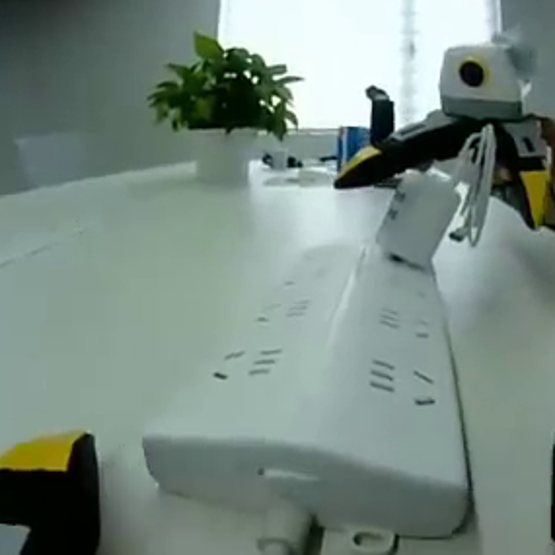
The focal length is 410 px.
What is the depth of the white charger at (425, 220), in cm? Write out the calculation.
True span ≈ 4.1 cm
Opposite edges: (390, 205), (447, 230)
Span in the image = √((447 - 390)² + (230 - 205)²) = 62 px
Distance from the camera = focal length · true span / span in the image = 410 · 4.1 / 62 = 27.1 cm
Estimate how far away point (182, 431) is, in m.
0.10
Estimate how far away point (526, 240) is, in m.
0.43
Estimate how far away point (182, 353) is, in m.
0.20
